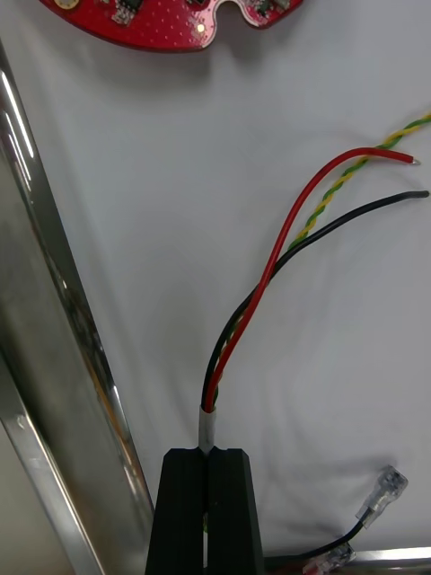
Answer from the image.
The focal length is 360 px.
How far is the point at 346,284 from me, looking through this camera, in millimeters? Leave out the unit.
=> 111
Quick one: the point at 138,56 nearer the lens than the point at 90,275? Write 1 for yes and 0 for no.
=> 1
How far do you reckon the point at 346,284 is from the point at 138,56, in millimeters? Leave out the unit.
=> 90
